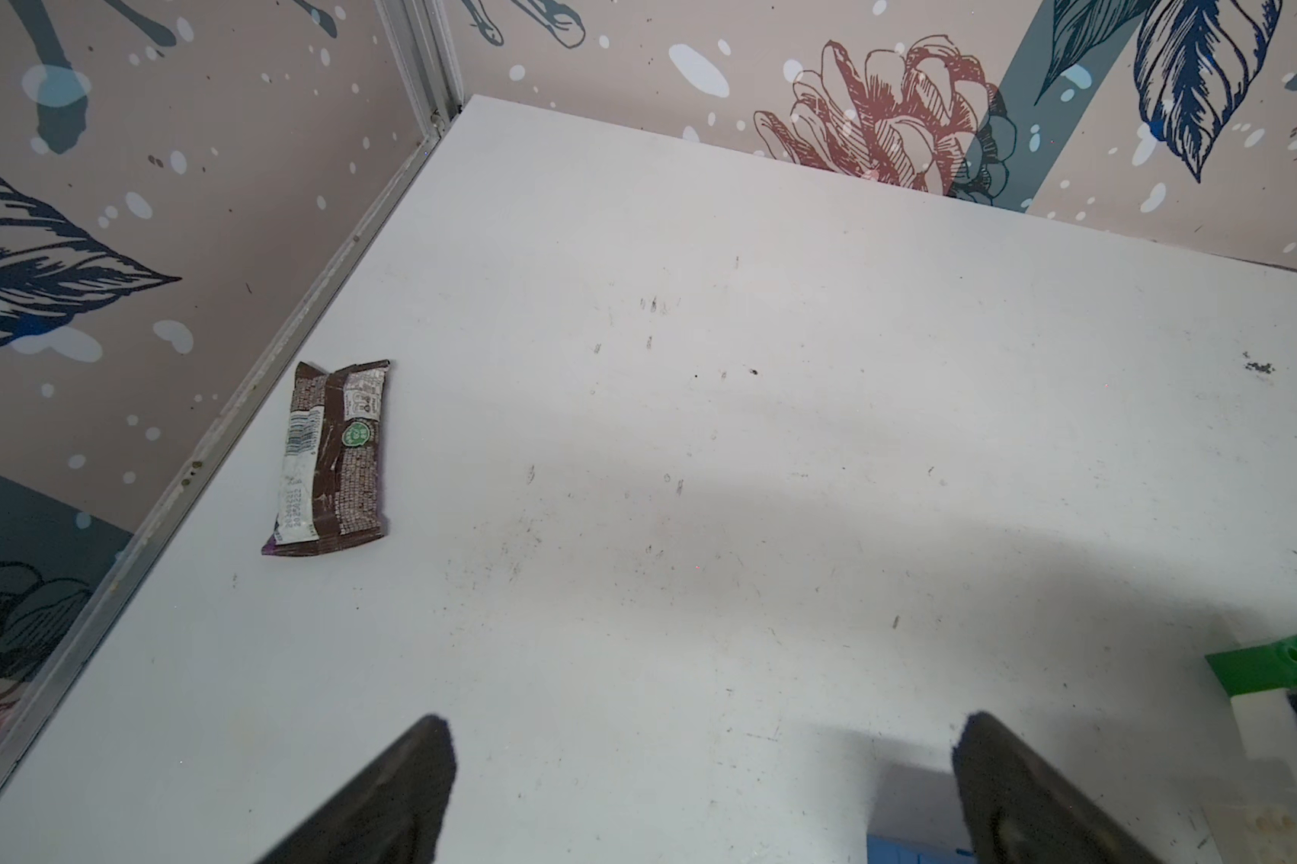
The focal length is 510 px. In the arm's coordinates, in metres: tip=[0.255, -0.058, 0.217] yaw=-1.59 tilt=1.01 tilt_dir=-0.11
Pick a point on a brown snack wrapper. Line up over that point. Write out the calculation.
Brown snack wrapper: at (327, 519)
Spot straight below the gripper: (652, 757)
Error right in the image ~ -0.195 m
Error up in the image ~ 0.114 m
Image right, in the arm's axes = (cos(yaw), sin(yaw)) = (cos(-1.59), sin(-1.59)) = (-0.019, -1.000)
Image up, in the arm's axes = (-sin(yaw), cos(yaw)) = (1.000, -0.019)
Move = error right * image right + error up * image up = -0.195 * (-0.019, -1.000) + 0.114 * (1.000, -0.019) = (0.118, 0.193) m
Target = tip + move = (0.255, -0.058) + (0.118, 0.193) = (0.373, 0.135) m
Distance to move = sqrt(0.118**2 + 0.193**2) = 0.226 m
Lined up to begin with (within 0.02 m)? 0.226 >= 0.02, so no
